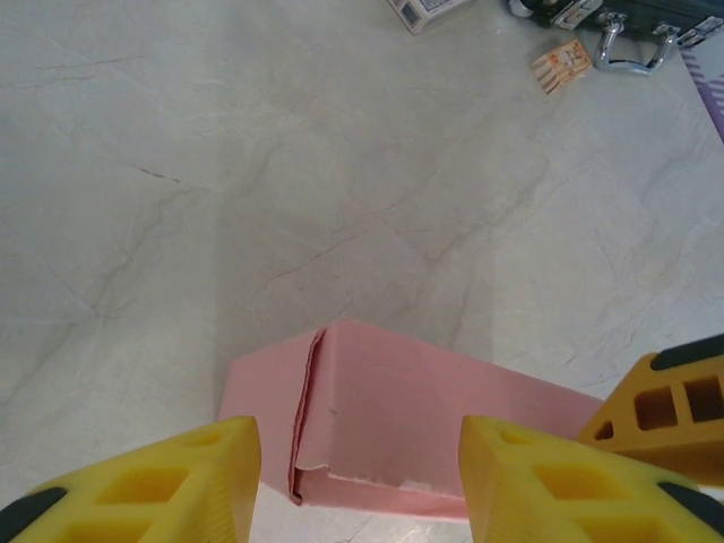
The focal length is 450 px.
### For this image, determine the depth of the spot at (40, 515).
Around 5.7 centimetres.

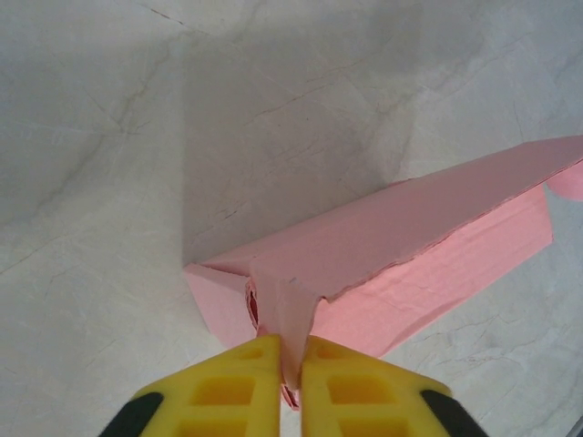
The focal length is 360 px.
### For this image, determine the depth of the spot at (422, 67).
Around 28.2 centimetres.

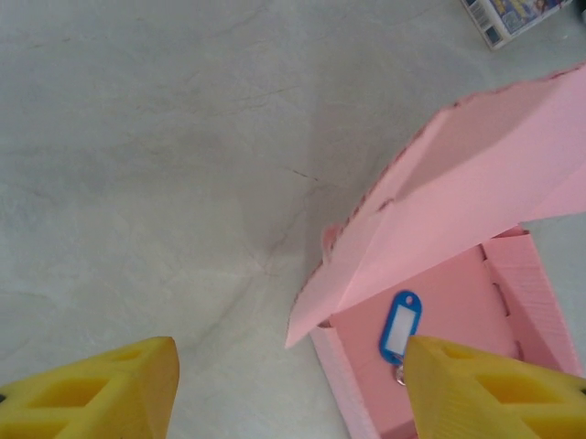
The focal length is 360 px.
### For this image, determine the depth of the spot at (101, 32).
Around 21.5 centimetres.

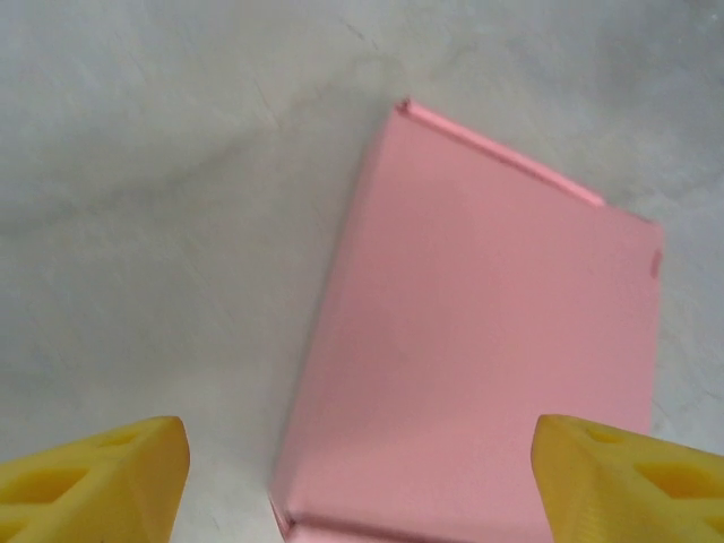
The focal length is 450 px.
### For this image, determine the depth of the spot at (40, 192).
Around 15.8 centimetres.

